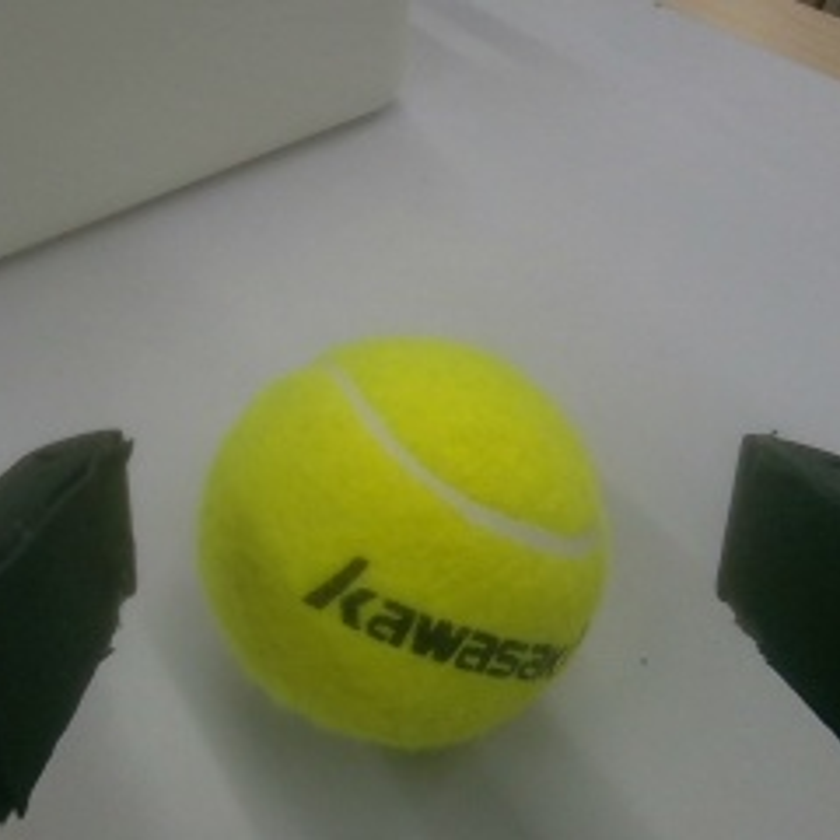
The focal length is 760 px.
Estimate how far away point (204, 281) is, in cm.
22.0
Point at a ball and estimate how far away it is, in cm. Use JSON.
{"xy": [407, 533], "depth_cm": 9.9}
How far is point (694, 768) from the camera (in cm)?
13.7
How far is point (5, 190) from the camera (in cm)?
20.9
